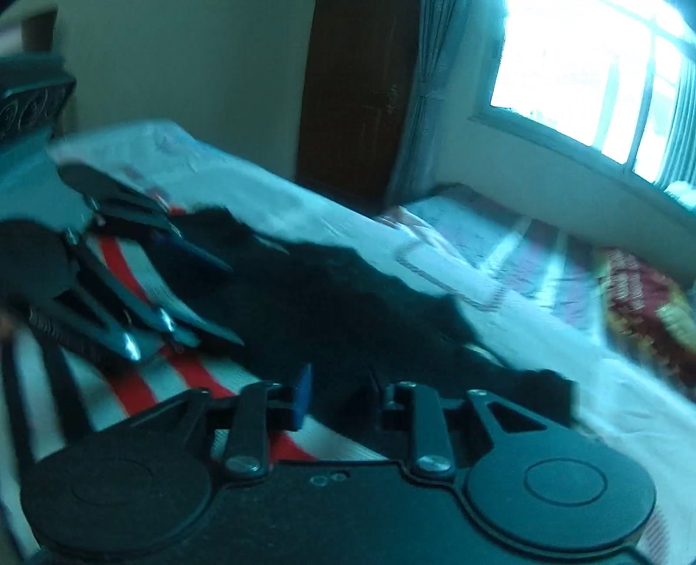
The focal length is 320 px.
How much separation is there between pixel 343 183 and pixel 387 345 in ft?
6.491

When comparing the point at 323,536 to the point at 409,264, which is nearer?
the point at 323,536

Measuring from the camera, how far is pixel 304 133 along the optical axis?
6.658 feet

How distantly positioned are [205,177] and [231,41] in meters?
1.672

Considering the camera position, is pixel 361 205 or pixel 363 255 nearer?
pixel 363 255

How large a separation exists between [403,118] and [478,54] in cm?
57.7

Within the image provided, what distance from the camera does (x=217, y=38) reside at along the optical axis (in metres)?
1.262

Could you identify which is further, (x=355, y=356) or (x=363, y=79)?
(x=363, y=79)

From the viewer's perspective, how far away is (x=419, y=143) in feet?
4.809

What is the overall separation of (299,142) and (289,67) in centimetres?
56.2

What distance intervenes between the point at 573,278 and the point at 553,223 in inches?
20.66

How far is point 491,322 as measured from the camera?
225 millimetres

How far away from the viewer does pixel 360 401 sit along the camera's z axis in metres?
0.155

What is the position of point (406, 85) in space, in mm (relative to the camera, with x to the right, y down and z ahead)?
(339, -1158, 1471)

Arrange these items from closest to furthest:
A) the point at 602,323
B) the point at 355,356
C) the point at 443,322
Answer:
the point at 355,356, the point at 443,322, the point at 602,323

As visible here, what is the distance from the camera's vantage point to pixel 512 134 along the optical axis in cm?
129.1

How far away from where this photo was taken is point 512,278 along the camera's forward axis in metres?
0.867

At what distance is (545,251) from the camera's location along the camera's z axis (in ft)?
3.643

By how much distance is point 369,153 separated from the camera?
181.6 centimetres

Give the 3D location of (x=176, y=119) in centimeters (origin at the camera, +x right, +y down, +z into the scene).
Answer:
(-92.3, -97.9, 141.4)

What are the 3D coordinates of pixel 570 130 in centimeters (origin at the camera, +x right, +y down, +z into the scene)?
(113.7, -84.4, 117.4)

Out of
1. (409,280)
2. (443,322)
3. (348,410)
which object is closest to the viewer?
(348,410)

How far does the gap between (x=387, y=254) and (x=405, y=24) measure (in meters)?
1.770
